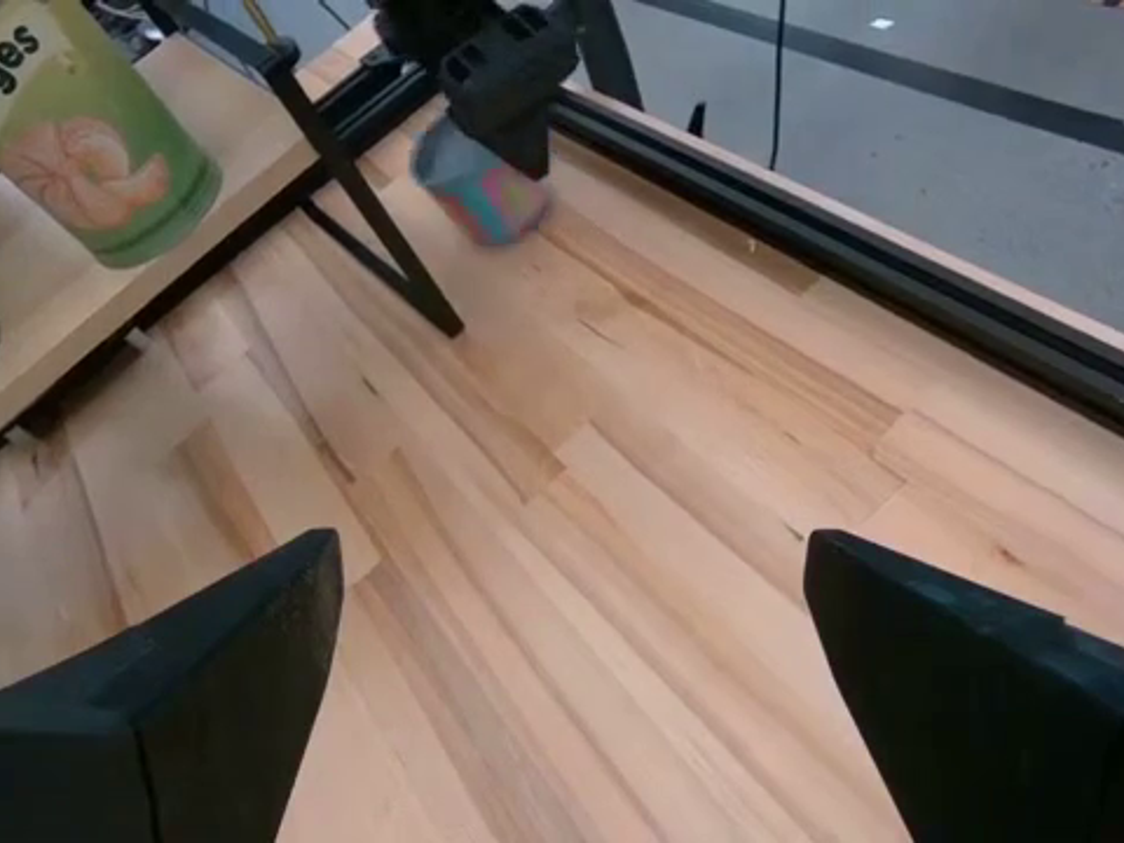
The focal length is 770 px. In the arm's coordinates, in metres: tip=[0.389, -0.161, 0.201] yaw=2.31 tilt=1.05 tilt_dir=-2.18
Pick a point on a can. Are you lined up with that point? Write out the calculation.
Can: at (12, 66)
Going straight down, the gripper lands at: (765, 816)
Error right in the picture ≈ -0.177 m
Error up in the picture ≈ 0.199 m
Picture right, in the arm's axes = (cos(yaw), sin(yaw)) = (cos(2.31), sin(2.31)) = (-0.674, 0.739)
Picture up, in the arm's axes = (-sin(yaw), cos(yaw)) = (-0.739, -0.674)
Move = error right × picture right + error up × picture up = -0.177 × (-0.674, 0.739) + 0.199 × (-0.739, -0.674) = (-0.028, -0.265) m
Goal = tip + move = (0.389, -0.161) + (-0.028, -0.265) = (0.361, -0.426) m
Length of the move = √((-0.028)² + (-0.265)²) = 0.266 m
Lined up (within 0.02 m)? 0.266 ≥ 0.02, so no
